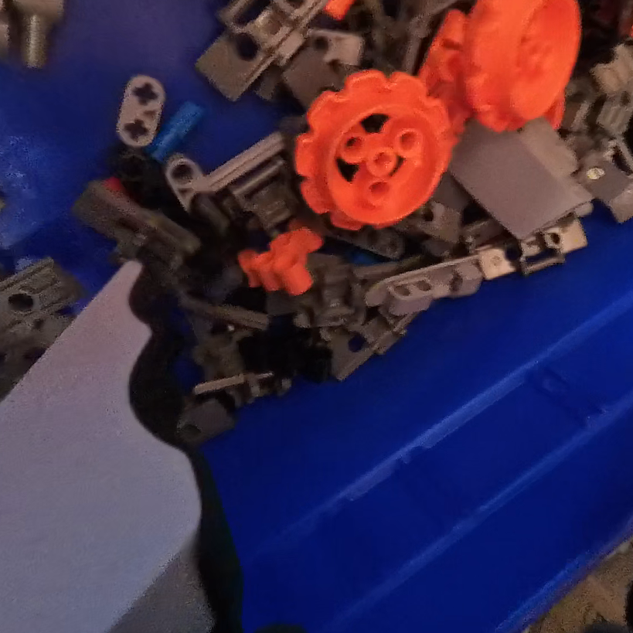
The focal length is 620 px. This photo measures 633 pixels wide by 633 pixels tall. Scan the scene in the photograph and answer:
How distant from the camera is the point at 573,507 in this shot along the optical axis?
14.2 cm

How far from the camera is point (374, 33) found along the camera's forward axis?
15.4cm

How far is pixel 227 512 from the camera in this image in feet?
0.566

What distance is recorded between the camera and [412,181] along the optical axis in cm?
15.8

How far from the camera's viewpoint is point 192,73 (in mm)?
151

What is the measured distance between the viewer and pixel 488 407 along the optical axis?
0.170m

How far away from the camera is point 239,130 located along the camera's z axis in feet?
0.526
